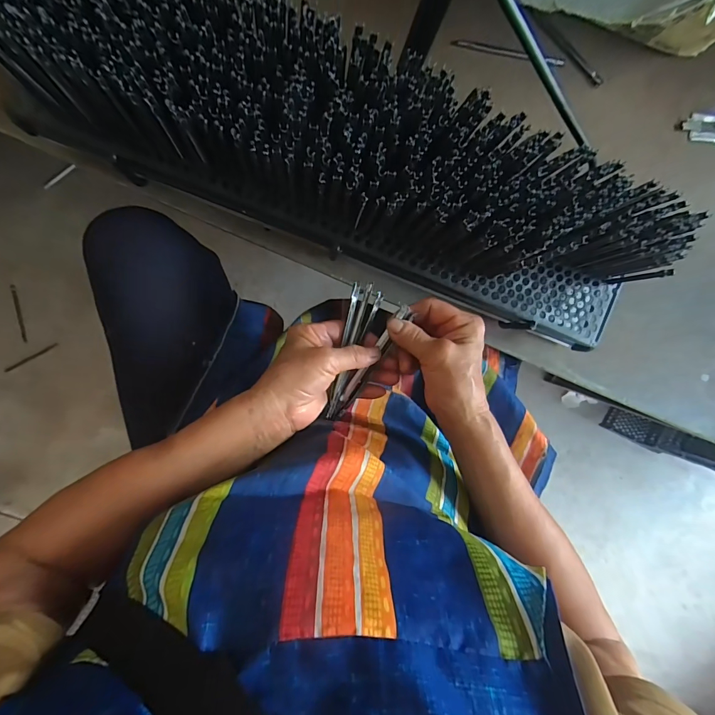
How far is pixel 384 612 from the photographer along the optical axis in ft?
0.573

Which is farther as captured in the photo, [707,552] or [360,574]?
[707,552]

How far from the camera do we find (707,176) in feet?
1.572

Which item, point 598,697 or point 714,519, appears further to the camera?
point 714,519

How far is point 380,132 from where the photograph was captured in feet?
0.949

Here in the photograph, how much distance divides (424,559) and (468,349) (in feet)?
0.572

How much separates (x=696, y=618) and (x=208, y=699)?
5.821 feet

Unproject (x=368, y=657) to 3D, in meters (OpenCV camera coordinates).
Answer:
(0.005, 0.126, 0.160)

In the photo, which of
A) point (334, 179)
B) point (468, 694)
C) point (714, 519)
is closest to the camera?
point (468, 694)

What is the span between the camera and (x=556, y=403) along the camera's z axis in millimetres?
1072

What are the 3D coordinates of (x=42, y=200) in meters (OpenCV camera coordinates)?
(-0.724, -0.361, 0.877)

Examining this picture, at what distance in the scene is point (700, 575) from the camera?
1.246 metres

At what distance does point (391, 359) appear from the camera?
372 mm

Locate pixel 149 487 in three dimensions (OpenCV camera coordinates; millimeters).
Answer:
(-153, 96, 281)

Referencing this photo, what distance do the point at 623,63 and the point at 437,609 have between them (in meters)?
0.628

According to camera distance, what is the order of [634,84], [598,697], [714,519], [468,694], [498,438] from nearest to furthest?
[468,694] → [598,697] → [498,438] → [634,84] → [714,519]

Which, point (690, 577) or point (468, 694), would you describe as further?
point (690, 577)

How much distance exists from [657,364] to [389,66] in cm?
48.4

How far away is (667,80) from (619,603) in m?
1.491

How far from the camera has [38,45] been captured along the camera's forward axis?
0.257 m

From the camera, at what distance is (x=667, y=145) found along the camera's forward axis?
48.3 centimetres

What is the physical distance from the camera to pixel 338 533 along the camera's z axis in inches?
8.70

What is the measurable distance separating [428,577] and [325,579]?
0.055 meters
